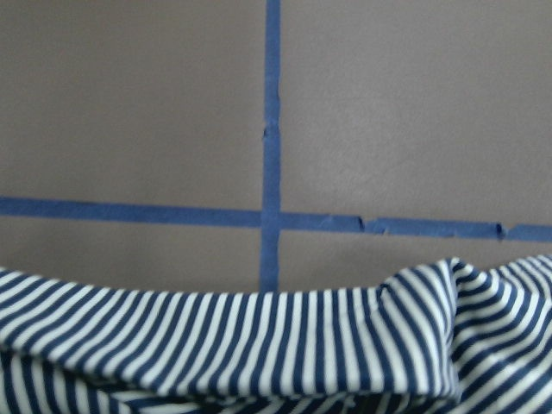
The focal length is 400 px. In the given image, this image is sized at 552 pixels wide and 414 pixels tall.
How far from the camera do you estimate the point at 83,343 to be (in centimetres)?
15.7

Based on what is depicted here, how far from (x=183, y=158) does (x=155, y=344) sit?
9.9 cm

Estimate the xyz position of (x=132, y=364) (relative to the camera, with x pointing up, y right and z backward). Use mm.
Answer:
(-62, -56, -155)

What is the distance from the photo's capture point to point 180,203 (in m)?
0.206

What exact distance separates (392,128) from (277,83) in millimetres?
76

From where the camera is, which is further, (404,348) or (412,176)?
(412,176)

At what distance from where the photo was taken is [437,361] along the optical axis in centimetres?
14.6

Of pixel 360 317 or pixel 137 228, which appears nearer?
pixel 360 317

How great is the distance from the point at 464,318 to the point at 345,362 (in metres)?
0.061

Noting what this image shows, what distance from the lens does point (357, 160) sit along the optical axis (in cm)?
22.9

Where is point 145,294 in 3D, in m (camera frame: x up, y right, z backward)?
(-0.040, -0.059, -0.178)

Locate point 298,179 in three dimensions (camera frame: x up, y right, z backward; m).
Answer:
(0.014, 0.012, -0.220)

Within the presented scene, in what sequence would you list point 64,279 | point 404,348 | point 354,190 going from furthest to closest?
1. point 354,190
2. point 64,279
3. point 404,348

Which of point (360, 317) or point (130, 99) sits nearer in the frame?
point (360, 317)

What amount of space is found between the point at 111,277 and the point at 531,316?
0.625 feet

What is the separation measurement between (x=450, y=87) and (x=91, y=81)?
0.224 meters

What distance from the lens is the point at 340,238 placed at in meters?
0.207

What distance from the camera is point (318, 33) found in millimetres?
269

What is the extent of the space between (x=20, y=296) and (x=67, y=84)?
12.5 cm

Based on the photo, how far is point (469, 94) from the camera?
260 millimetres

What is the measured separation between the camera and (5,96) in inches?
8.74

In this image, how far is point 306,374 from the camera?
5.88 inches

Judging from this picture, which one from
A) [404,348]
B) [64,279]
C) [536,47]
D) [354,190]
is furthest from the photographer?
[536,47]
